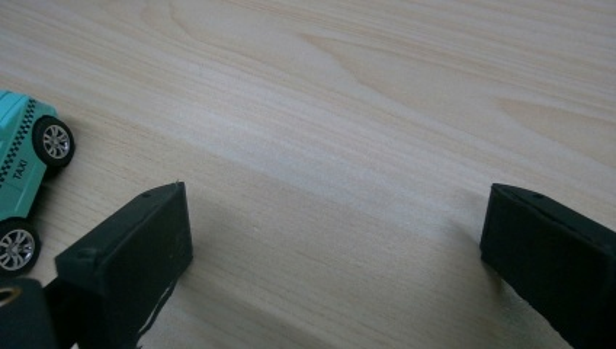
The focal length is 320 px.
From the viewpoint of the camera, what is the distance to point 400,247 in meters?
0.099

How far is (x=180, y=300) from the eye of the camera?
9.2cm

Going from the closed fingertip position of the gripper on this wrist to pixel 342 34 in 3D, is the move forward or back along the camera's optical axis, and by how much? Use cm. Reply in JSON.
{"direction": "forward", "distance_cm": 3.2}

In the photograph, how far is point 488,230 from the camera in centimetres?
8.4

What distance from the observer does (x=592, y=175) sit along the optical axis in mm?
111

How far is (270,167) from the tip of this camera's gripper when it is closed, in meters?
0.023

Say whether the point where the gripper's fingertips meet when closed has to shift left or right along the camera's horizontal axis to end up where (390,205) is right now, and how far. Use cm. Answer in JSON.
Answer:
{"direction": "right", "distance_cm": 1.9}

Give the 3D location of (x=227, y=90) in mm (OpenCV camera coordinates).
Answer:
(-33, -34, 129)

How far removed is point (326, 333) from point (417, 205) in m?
0.050

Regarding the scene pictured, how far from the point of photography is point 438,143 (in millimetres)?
117

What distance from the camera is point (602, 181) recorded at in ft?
0.361

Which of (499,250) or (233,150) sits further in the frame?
(233,150)

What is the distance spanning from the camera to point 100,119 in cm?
12.2

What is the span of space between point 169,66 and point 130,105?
24 mm

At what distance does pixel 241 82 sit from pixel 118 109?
0.164 feet

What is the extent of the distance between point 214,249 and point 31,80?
112mm

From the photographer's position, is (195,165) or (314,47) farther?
(314,47)

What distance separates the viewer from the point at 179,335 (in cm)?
8.8

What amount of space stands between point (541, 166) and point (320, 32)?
105 millimetres

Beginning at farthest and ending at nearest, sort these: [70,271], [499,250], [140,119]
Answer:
[140,119], [499,250], [70,271]

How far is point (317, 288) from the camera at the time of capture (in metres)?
0.094

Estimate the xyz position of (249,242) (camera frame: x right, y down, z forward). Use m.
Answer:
(-0.018, 0.022, 0.100)

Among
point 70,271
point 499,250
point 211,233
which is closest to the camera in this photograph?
point 70,271

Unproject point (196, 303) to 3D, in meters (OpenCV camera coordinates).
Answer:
(-0.032, 0.038, 0.092)

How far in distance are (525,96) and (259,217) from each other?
116mm

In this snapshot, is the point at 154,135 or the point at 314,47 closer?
the point at 154,135

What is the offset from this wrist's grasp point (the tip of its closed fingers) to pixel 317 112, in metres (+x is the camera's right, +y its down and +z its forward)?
(-0.005, -0.031, 0.011)
